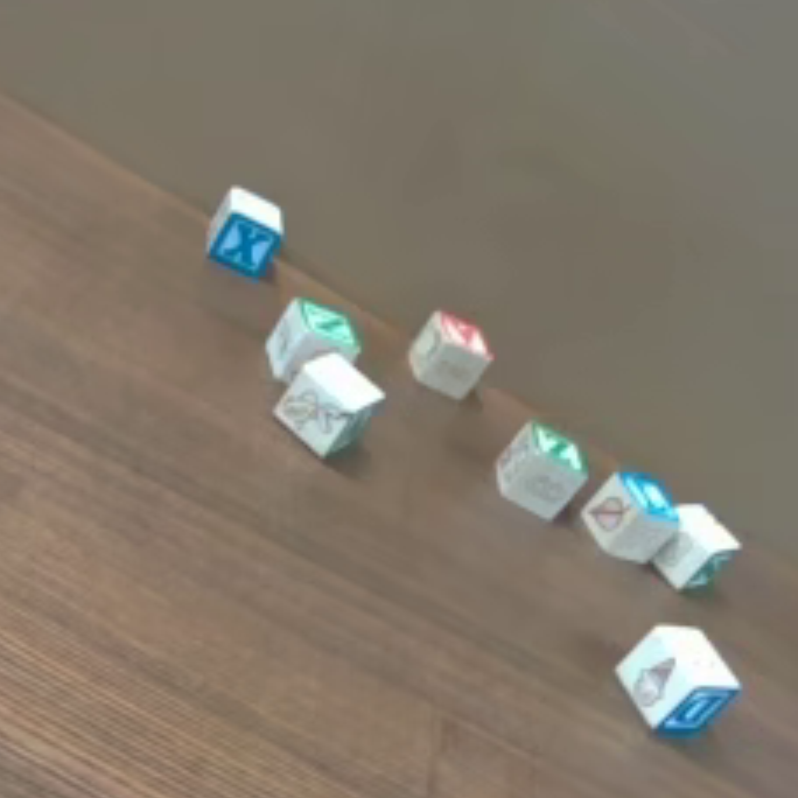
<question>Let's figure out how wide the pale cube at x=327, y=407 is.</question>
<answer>My estimate is 3.7 centimetres.</answer>
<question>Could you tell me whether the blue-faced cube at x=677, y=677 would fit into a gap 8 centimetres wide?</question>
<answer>Yes</answer>
